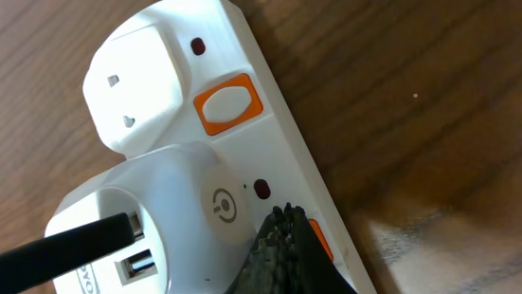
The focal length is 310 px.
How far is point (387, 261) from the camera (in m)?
0.11
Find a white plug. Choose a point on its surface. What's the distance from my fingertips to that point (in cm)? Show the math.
Where the fingertips would meet: at (271, 241), depth ≈ 9.5 cm
White plug: at (133, 88), depth ≈ 11.6 cm
Forward = object depth - fingertip depth = 11.6 - 9.5 = 2.1 cm
Right of the fingertips ≈ -5.2 cm
Down from the fingertips ≈ -5.0 cm
Total distance = √(forward² + right² + down²) = √(2.1² + (-5.2)² + (-5.0)²) = 7.5 cm
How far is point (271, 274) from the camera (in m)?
0.07
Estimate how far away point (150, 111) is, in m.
0.11
